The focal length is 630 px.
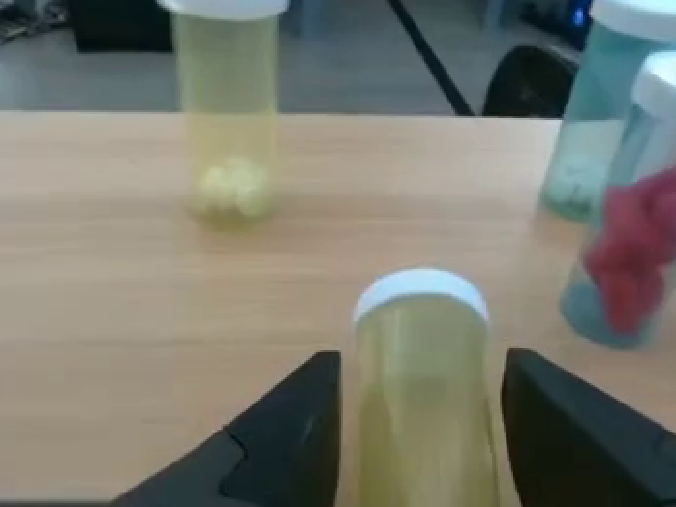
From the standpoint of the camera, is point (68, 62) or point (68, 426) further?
point (68, 62)

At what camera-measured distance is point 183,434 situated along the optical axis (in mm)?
122

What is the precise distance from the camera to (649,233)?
12.9cm

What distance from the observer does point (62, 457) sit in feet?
0.383

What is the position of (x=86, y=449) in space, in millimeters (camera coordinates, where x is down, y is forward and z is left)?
(37, 118, 47)

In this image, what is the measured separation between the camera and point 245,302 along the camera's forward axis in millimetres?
153

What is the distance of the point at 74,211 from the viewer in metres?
0.173

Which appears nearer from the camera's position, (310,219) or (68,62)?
(310,219)

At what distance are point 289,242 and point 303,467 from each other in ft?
0.340

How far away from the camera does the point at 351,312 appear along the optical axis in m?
0.154

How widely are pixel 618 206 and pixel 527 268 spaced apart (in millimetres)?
41

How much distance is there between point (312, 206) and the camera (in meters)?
0.183

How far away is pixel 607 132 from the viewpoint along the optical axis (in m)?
0.172

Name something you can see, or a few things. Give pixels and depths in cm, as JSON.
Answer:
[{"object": "small white-capped bottle", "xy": [421, 426], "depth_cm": 9.4}]

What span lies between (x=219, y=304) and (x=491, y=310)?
0.219 ft

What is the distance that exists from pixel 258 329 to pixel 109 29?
2515 millimetres

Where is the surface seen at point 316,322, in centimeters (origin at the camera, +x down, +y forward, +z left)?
(1.6, 15.0, 0.5)

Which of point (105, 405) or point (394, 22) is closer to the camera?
point (105, 405)
